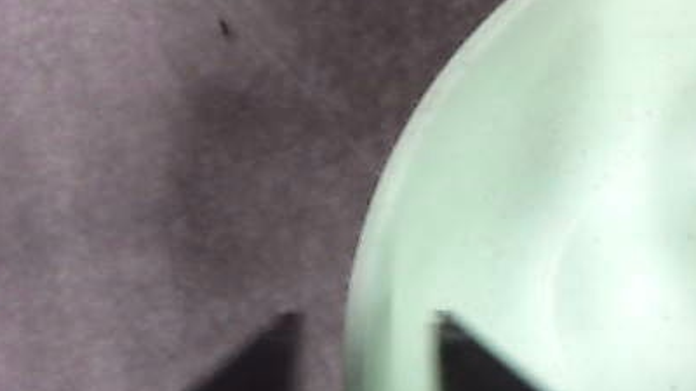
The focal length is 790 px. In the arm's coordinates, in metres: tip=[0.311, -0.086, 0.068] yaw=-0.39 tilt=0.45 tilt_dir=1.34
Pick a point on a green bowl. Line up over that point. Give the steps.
Green bowl: pixel (644, 185)
Spot straight below the gripper: (365, 338)
Error right in the image ≈ 0.060 m
Error up in the image ≈ 0.029 m
Image right, in the arm's axes = (cos(yaw), sin(yaw)) = (cos(-0.39), sin(-0.39)) = (0.925, -0.380)
Image up, in the arm's axes = (-sin(yaw), cos(yaw)) = (0.380, 0.925)
Move = error right · image right + error up · image up = 0.060 · (0.925, -0.380) + 0.029 · (0.380, 0.925) = (0.067, 0.004) m
New position = tip + move = (0.311, -0.086) + (0.067, 0.004) = (0.378, -0.082) m
Length of the move = √(0.067² + 0.004²) = 0.067 m
Lined up to begin with (within 0.02 m)? 0.067 ≥ 0.02, so no
